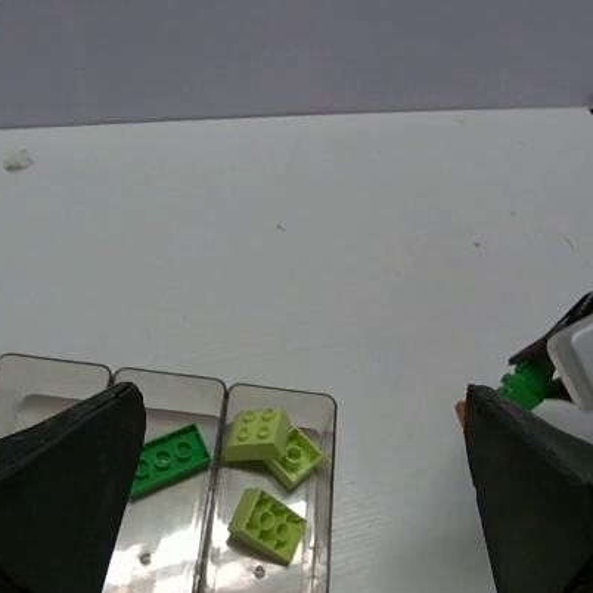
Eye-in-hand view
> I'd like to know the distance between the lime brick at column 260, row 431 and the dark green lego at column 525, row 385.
Just about 19.2 centimetres.
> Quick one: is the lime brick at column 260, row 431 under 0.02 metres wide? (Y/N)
N
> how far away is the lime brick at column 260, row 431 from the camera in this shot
41.3 centimetres.
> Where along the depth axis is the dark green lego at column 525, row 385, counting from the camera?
The depth is 41.4 centimetres.
